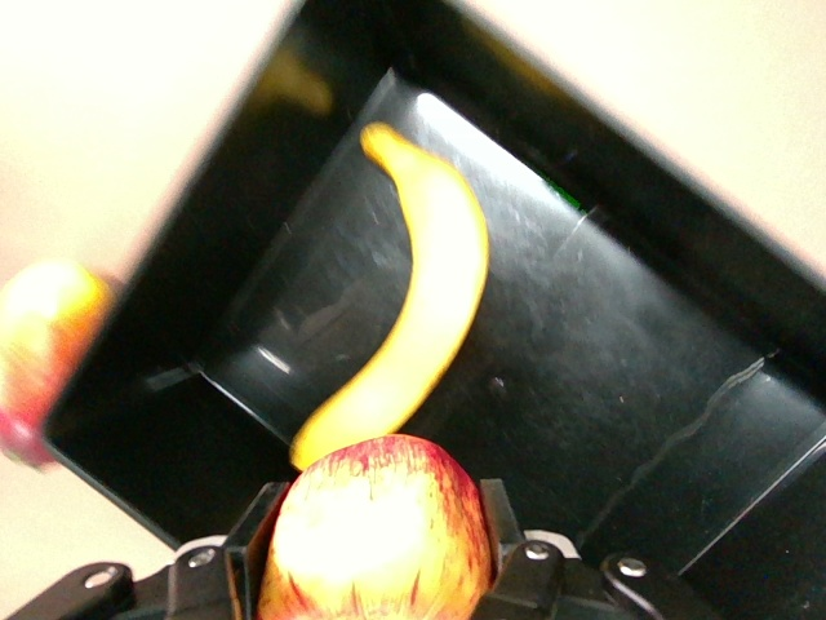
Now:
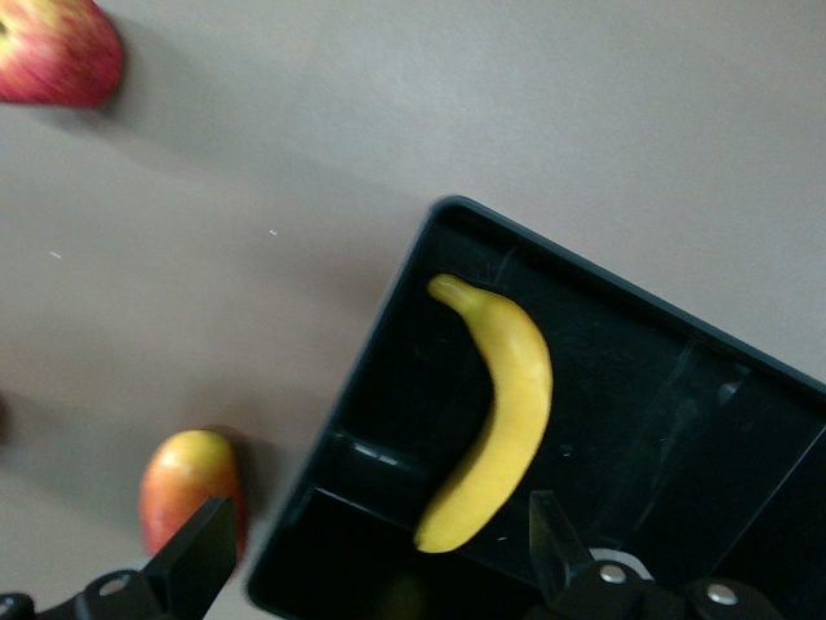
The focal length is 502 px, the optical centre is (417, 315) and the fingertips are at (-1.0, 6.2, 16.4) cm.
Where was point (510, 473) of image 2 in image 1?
[412, 380]
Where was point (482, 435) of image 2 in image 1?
[390, 333]
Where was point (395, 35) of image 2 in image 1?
out of view
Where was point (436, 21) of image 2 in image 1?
out of view
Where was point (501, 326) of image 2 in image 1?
[433, 191]
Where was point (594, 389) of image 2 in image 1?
[545, 315]
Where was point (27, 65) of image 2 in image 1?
out of view
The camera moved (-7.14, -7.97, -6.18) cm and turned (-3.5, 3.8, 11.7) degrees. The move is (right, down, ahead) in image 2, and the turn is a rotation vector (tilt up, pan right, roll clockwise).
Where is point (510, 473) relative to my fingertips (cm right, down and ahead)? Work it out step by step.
Match in image 1: (412, 380)
Lens distortion: small
With the camera's turn undone = (412, 380) rotated by (3.5, -3.8, -11.7) degrees = (389, 352)
Parallax in x = 389 - 510 = -121 px
Pixels from centre = 389 - 417 = -28 px
Depth = (focal length * move right - pixels from centre * move ahead) / parallax = (502 * (-7.14) - (-28) * (-6.18)) / (-121) = (-3584.28 - 173.04) / (-121) = -3757.32 / (-121) = 31.1 cm
Right of the camera = (x - centre x) * depth / focal length = (510 - 417) * 31.1 / 502 = 5.8 cm
Down from the camera = (y - centre y) * depth / focal length = (473 - 315) * 31.1 / 502 = 9.8 cm
Offset = (right, down, depth) - fingertips = (5.8, 9.8, 31.1) - (-1.0, 6.2, 16.4) = (6.8, 3.6, 14.7) cm
Between the fingers? no
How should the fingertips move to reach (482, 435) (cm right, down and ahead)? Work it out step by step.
Match in image 1: (390, 333)
Lens distortion: small
With the camera's turn undone = (390, 333) rotated by (3.5, -3.8, -11.7) degrees = (358, 311)
Parallax in x = 358 - 482 = -124 px
Pixels from centre = 358 - 417 = -59 px
Depth = (focal length * move right - pixels from centre * move ahead) / parallax = (502 * (-7.14) - (-59) * (-6.18)) / (-124) = (-3584.28 - 364.62) / (-124) = -3948.9 / (-124) = 31.8 cm
Right of the camera = (x - centre x) * depth / focal length = (482 - 417) * 31.8 / 502 = 4.1 cm
Down from the camera = (y - centre y) * depth / focal length = (435 - 315) * 31.8 / 502 = 7.6 cm
Offset = (right, down, depth) - fingertips = (4.1, 7.6, 31.8) - (-1.0, 6.2, 16.4) = (5.1, 1.4, 15.4) cm
Between the fingers? no
